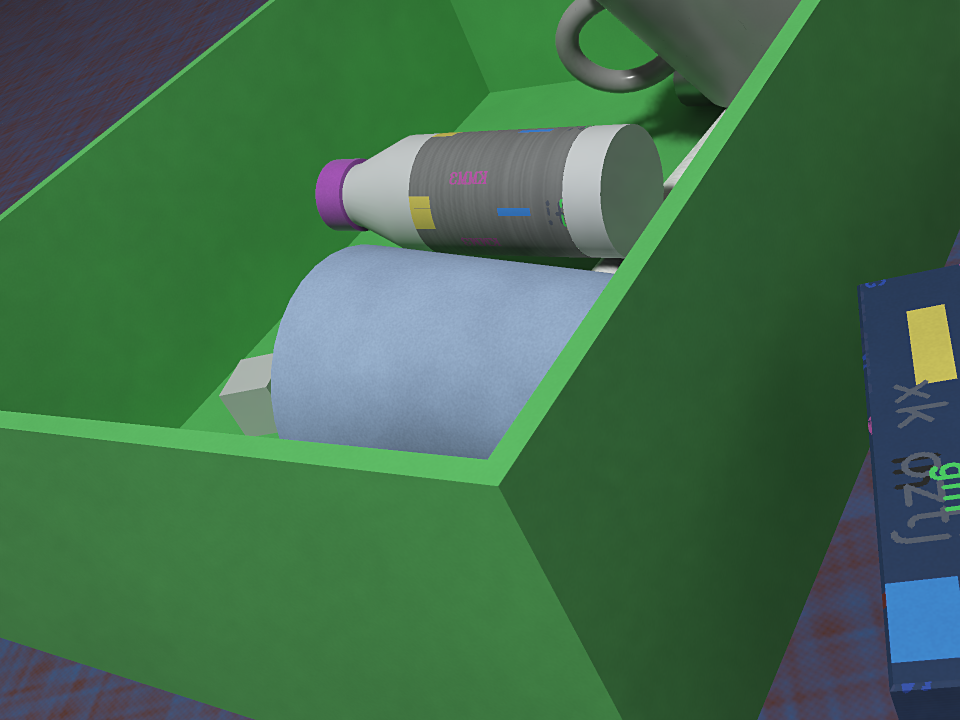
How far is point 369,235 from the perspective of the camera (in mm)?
587

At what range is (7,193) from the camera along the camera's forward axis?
0.922 metres

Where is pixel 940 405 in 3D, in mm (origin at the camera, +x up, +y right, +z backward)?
(-9, 94, -240)

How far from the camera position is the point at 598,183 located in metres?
0.395

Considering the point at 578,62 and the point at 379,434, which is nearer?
the point at 379,434

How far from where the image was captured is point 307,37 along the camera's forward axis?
1.841 ft

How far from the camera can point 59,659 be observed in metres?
0.417

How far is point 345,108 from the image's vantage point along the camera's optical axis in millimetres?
583

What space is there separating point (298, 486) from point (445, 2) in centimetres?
46.1

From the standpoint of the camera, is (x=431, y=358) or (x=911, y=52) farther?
(x=911, y=52)

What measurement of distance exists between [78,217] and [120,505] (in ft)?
0.688

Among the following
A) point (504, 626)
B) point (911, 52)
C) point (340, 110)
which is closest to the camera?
point (504, 626)

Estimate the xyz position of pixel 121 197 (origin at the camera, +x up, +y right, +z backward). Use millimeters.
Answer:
(67, -147, -482)

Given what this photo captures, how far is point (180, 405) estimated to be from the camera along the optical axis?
50.8 centimetres

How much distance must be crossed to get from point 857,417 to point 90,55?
1.064 metres

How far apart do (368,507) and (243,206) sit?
1.087 ft

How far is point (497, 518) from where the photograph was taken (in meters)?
0.207

